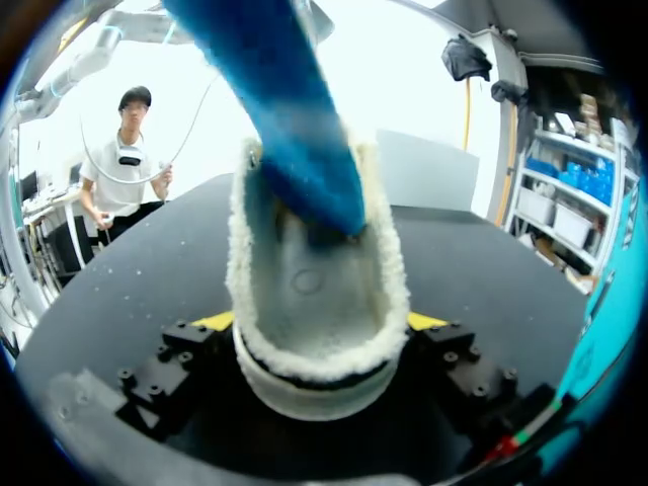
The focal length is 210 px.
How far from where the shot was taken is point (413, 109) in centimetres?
111.2

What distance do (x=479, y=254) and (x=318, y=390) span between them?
0.858ft

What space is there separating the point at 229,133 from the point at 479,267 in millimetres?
1249

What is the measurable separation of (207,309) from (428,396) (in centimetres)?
13.7

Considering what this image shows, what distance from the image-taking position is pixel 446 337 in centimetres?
6.6

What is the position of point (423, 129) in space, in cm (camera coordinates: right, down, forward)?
(65.8, -75.1, 118.1)

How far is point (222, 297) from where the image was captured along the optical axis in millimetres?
130

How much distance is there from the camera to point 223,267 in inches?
6.36

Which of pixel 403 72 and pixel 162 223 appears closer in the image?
pixel 162 223

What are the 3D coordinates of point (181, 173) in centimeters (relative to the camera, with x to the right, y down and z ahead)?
(-88.5, -41.4, 104.6)

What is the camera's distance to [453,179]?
1.238 feet

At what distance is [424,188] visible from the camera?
1.242 feet

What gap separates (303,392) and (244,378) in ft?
0.139

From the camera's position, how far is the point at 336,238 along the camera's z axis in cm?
10.6

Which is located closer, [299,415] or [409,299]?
[299,415]

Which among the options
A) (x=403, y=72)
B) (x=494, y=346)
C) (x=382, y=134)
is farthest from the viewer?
(x=403, y=72)

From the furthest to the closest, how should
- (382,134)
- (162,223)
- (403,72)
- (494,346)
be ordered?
(403,72), (382,134), (162,223), (494,346)

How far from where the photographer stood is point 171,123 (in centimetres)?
87.8

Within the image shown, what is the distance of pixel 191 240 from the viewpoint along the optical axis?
7.87 inches

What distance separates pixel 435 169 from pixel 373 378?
408 millimetres

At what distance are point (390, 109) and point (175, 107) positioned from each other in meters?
1.315

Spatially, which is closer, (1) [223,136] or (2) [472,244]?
(2) [472,244]

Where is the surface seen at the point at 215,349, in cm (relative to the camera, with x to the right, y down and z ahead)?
(-4.4, 4.4, 6.9)
